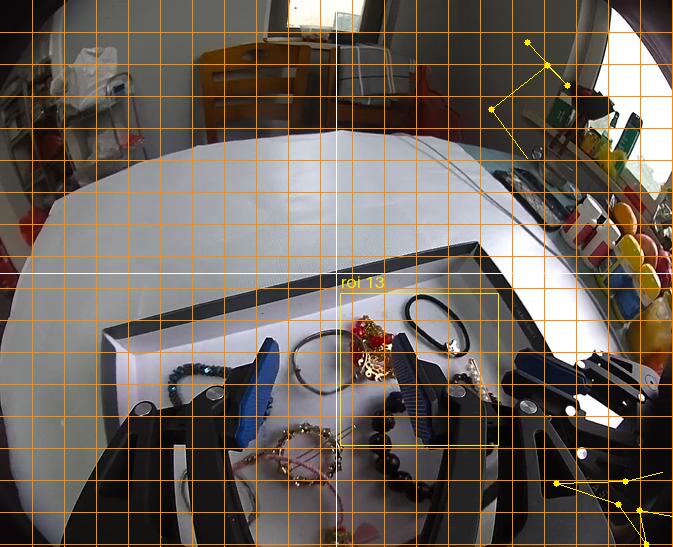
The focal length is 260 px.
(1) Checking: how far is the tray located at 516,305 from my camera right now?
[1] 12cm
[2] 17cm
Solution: 2
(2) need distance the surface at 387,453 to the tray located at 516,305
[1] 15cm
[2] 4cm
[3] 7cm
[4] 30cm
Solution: 1
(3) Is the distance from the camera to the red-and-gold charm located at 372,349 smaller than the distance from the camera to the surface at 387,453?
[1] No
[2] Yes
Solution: 1
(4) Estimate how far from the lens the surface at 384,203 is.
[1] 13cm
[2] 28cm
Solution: 2
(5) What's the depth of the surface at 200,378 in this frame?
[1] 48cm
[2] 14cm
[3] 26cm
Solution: 2
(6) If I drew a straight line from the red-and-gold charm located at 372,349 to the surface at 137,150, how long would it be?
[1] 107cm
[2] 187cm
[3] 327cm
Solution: 1
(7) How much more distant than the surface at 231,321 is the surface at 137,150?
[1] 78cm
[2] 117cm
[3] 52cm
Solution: 3
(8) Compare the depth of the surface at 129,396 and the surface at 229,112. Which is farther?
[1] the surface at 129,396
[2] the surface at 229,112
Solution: 2
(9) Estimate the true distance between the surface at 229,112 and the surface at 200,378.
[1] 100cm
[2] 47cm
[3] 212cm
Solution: 1
